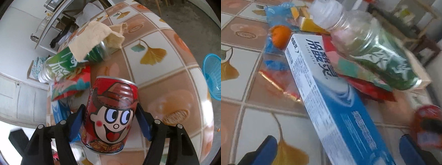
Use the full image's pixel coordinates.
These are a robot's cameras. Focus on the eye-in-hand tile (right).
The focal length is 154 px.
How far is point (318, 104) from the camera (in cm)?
14.9
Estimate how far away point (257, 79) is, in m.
0.18
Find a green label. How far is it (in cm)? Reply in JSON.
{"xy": [370, 46], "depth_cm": 19.1}
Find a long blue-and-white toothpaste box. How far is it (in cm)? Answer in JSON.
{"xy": [336, 115], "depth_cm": 14.1}
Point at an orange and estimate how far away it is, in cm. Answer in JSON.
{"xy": [280, 36], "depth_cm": 21.7}
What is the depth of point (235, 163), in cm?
11.2
